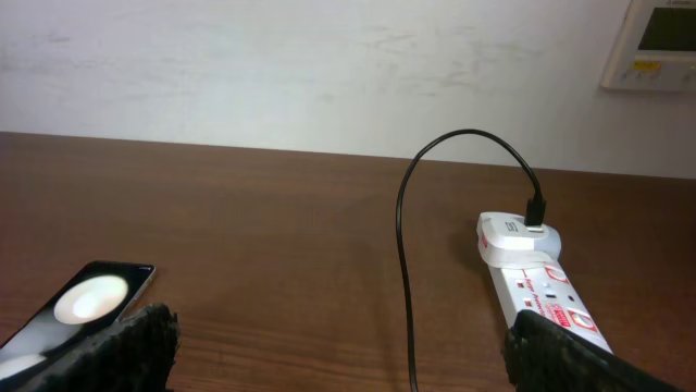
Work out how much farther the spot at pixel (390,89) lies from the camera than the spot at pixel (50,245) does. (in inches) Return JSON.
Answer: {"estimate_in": 7.2}
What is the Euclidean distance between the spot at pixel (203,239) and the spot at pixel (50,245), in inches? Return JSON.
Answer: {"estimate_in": 6.4}
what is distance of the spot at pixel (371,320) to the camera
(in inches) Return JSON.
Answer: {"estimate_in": 12.2}
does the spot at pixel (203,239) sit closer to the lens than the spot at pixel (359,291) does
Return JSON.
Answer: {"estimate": false}
